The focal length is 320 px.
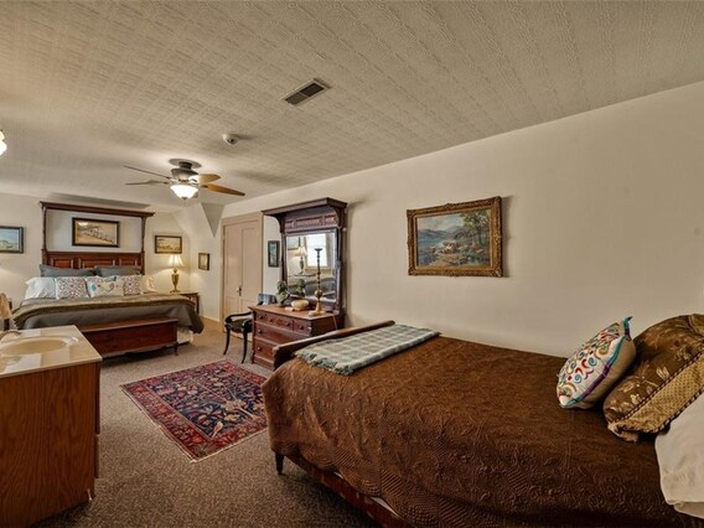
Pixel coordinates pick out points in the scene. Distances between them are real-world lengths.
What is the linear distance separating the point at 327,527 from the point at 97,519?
1202 millimetres

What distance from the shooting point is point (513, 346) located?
2697 mm

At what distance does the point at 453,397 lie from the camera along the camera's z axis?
1.58 metres

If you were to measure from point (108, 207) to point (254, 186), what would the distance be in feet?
11.2

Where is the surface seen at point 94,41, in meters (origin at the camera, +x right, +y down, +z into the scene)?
(-1.28, -1.11, 1.51)

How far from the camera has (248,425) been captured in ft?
8.44

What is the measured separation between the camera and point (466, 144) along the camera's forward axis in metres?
2.94

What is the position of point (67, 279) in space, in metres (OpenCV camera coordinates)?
(-4.40, 0.24, 4.66)

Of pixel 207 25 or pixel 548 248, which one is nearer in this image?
pixel 207 25

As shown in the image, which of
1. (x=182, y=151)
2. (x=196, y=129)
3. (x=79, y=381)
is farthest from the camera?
(x=182, y=151)

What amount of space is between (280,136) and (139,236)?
506cm

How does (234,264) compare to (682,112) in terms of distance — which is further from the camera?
(234,264)

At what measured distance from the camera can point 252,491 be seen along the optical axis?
1.85 m

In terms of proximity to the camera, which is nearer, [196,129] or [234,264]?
[196,129]

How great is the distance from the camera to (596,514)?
1.05 m

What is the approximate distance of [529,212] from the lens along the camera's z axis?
262cm

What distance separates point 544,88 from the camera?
2.07 meters

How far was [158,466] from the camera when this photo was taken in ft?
6.61

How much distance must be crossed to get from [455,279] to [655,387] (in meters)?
1.83

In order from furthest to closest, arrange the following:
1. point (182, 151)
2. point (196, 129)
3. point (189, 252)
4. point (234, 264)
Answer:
point (189, 252)
point (234, 264)
point (182, 151)
point (196, 129)

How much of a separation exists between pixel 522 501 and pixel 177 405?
2.85m

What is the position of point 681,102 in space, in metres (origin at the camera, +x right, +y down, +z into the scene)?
(2.05, -1.01, 2.08)

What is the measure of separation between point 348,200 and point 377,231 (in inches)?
23.6
